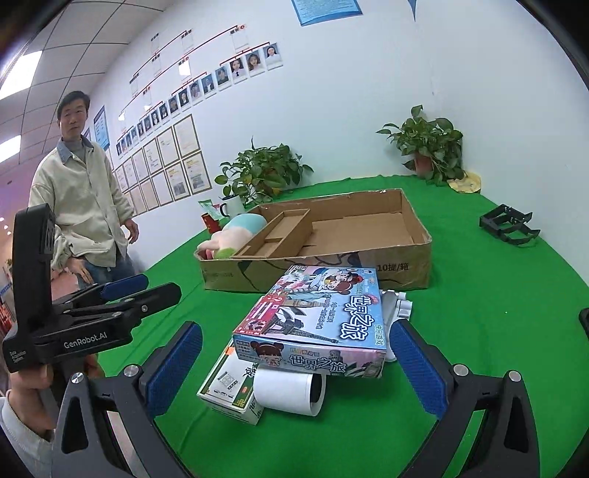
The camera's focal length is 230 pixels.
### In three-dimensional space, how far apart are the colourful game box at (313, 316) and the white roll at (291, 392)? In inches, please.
2.8 inches

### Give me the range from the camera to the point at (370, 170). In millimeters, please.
1256 millimeters

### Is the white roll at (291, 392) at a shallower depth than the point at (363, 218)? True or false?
true

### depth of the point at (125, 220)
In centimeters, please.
76.4 centimeters

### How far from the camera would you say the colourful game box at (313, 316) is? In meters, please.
0.202 meters

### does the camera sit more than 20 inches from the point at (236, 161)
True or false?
true

